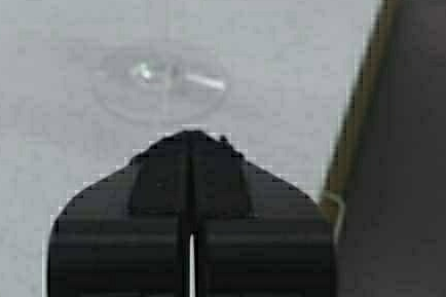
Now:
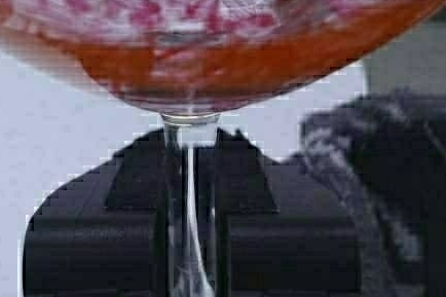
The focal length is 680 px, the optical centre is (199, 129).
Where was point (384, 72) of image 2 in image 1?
out of view
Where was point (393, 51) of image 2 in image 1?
out of view
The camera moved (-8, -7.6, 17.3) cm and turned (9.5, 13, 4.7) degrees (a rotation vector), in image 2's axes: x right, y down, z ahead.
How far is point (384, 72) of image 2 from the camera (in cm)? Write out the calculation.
Same point in image 1: out of view, so can't triangulate
Estimated depth ~ 243.0 cm
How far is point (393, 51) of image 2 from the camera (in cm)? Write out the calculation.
Same point in image 1: out of view, so can't triangulate
Estimated depth ~ 255.6 cm
